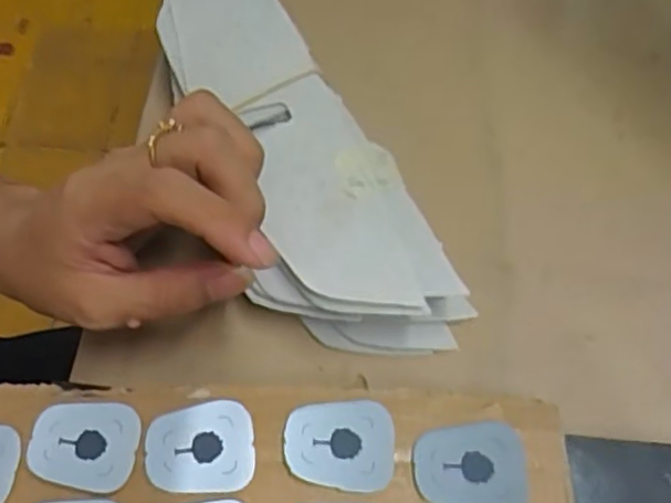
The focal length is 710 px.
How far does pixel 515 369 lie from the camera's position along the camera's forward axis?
0.296 metres

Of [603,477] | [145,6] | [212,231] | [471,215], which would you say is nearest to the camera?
[212,231]

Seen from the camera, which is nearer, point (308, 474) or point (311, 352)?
point (308, 474)

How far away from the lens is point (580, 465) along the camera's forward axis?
0.839 feet

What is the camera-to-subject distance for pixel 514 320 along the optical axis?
0.308 meters

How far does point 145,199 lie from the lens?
8.97 inches

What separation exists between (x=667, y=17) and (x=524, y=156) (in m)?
0.124

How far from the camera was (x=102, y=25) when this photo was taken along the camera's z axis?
54.38 inches

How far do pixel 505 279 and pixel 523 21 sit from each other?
0.152 metres

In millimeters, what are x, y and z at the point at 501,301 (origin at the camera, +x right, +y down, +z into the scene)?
(70, 23, 313)

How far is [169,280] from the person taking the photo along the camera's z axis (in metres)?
0.257

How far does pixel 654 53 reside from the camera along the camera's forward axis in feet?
1.259

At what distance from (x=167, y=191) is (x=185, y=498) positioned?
10.5 centimetres

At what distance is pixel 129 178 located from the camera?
23.5 cm

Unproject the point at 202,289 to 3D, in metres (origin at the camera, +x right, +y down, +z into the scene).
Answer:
(-0.050, 0.014, 0.260)

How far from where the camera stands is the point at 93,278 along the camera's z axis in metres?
0.257

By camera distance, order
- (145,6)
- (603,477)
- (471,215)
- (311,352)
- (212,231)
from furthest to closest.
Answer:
(145,6) > (471,215) > (311,352) > (603,477) > (212,231)

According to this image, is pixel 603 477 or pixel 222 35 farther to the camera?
pixel 222 35

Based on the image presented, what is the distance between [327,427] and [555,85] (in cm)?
21.2

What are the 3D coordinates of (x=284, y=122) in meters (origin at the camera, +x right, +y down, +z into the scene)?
(-0.023, -0.054, 0.317)

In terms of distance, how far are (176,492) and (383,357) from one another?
0.341 feet

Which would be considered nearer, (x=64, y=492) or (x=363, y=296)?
(x=64, y=492)

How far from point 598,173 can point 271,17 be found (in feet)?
0.539
